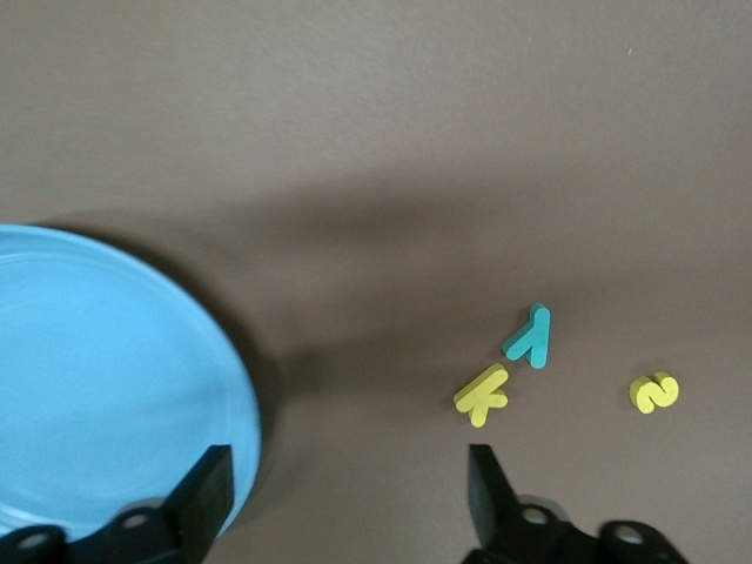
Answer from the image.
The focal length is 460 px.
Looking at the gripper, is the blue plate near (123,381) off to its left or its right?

left

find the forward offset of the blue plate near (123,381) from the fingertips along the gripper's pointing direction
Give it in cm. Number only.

6.7

